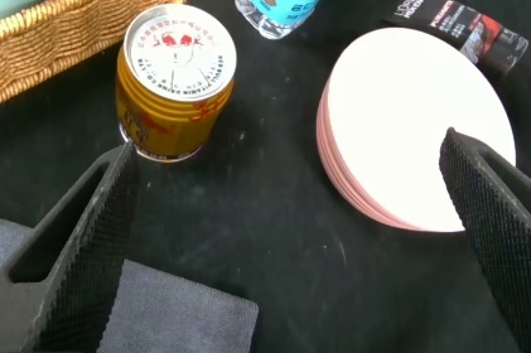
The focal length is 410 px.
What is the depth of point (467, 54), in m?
0.380
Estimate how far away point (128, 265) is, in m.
0.241
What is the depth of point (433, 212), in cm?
25.2
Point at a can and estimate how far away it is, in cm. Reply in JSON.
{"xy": [177, 64], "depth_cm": 20.8}
